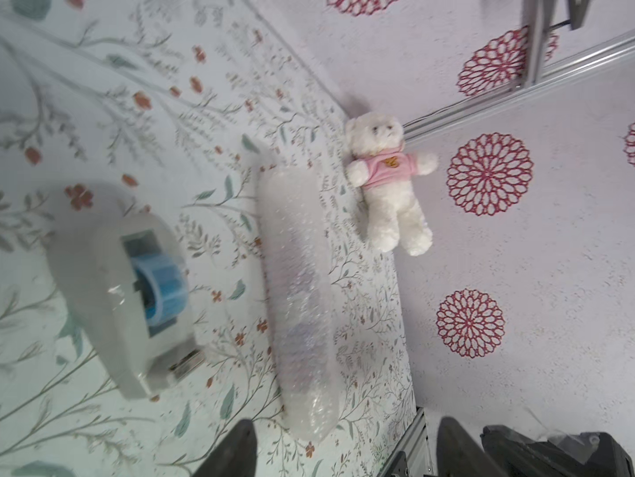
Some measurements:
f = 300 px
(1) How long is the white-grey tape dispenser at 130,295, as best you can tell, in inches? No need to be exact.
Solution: 4 in
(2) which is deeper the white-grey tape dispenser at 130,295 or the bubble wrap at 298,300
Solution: The bubble wrap
